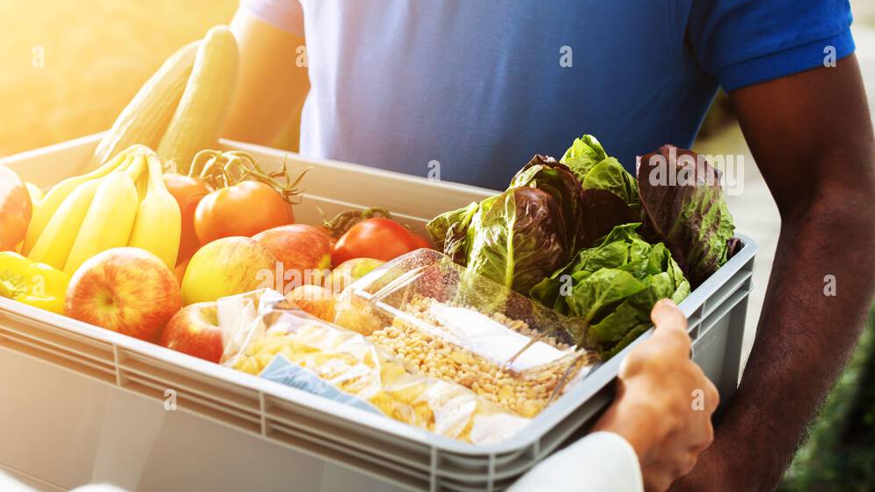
farther of the bunch of bananas and the grey plastic crate: The bunch of bananas.
camera proximity the yellow squash located at (x=203, y=100) vs the bag of pasta located at (x=352, y=370): The bag of pasta.
required jaw opening for the yellow squash located at (x=203, y=100): 4 centimetres.
